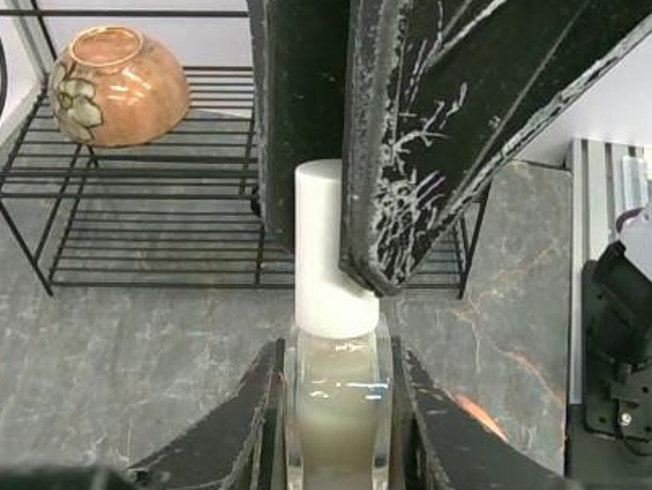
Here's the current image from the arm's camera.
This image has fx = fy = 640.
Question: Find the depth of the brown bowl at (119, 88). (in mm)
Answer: Roughly 570mm from the viewpoint.

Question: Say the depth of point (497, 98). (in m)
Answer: Roughly 0.108m.

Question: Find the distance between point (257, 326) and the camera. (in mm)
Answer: Close to 635mm.

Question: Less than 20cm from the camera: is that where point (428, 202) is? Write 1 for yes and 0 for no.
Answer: 1

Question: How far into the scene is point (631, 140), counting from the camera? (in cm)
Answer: 80.2cm, roughly.

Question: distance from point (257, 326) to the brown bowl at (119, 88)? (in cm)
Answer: Close to 25.5cm.

